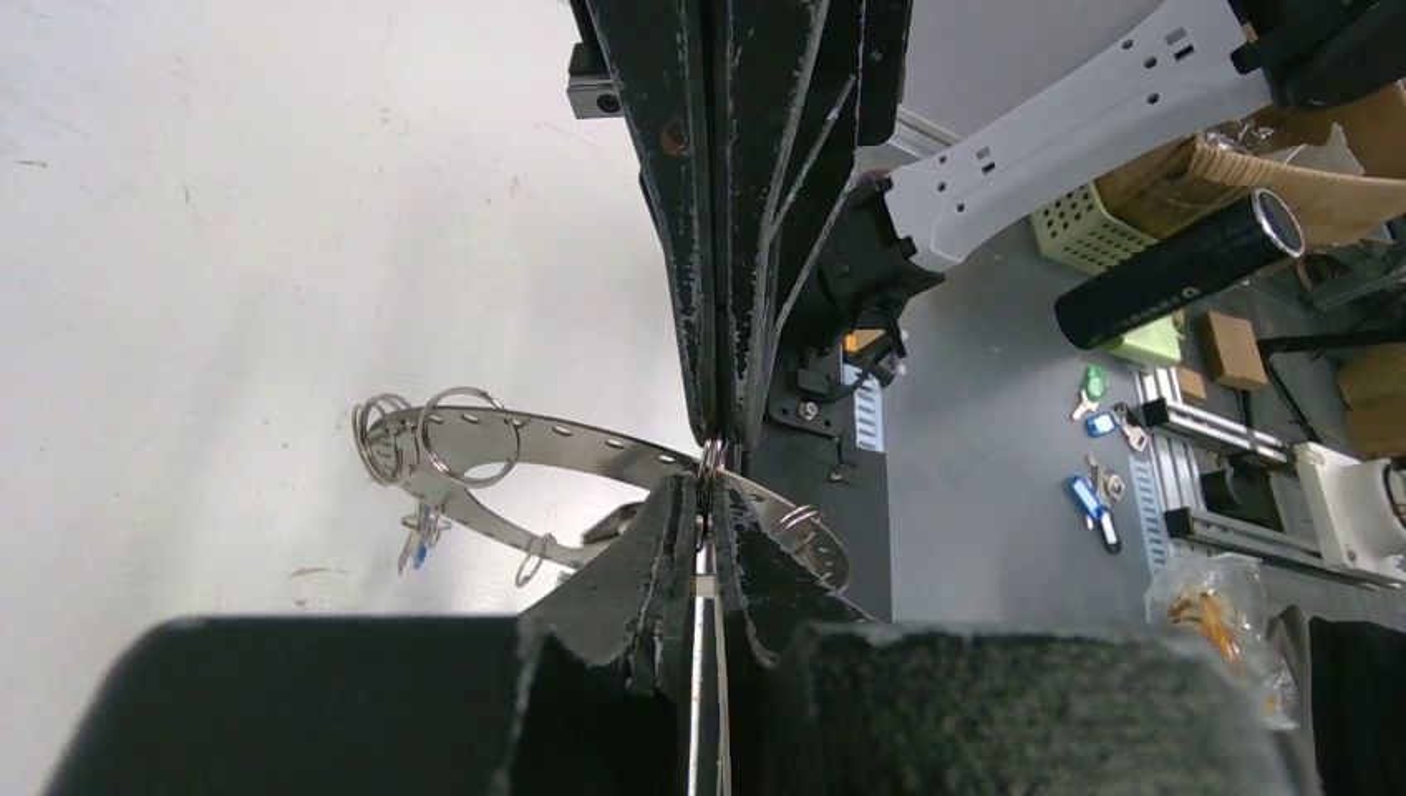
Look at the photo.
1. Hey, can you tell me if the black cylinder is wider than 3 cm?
yes
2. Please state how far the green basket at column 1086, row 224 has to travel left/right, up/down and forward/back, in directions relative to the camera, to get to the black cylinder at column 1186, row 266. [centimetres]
right by 5.8 cm / down by 5.7 cm / back by 7.1 cm
